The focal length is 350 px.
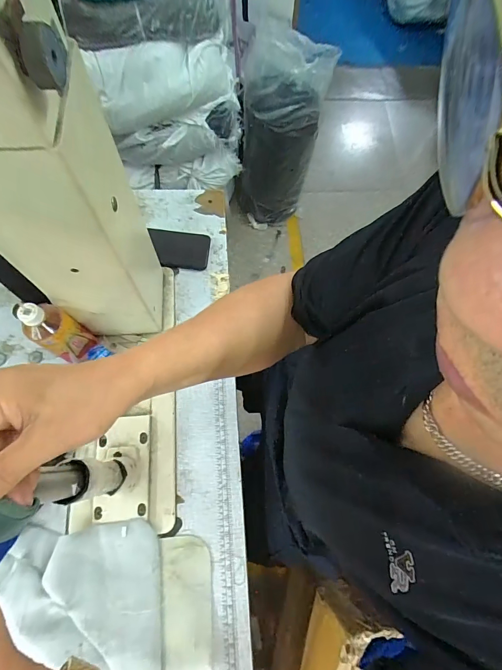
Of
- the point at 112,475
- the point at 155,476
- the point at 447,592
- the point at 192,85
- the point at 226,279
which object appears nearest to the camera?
the point at 447,592

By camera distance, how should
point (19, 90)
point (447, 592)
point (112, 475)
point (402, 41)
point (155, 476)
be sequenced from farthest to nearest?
1. point (402, 41)
2. point (155, 476)
3. point (112, 475)
4. point (19, 90)
5. point (447, 592)

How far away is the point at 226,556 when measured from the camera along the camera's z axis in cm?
58.6

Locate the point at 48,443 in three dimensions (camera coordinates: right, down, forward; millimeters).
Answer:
(-129, 69, 223)

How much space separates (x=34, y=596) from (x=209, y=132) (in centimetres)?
119.0

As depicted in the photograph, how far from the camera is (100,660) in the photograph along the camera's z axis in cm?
50.7

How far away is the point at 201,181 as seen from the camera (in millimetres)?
1290

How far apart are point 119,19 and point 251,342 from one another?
0.90m

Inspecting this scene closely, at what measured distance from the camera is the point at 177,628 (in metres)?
0.53

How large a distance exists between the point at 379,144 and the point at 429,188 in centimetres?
195.1

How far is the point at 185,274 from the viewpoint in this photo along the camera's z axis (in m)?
0.75

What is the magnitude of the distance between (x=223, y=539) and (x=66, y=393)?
48.0 cm

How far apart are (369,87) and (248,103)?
86.4 centimetres

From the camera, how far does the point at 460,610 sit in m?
0.20

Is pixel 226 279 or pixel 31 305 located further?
pixel 226 279

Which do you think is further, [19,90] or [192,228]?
[192,228]

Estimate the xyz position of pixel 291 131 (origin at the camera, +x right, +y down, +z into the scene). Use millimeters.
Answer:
(129, -643, 1108)

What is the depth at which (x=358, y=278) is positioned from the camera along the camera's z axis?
302mm

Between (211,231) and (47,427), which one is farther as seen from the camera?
(211,231)

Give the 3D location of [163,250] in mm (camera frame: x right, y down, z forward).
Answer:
(-186, -179, 740)

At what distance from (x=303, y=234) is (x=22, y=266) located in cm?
133.2

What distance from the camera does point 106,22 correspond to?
0.82m

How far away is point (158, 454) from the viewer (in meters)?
0.62
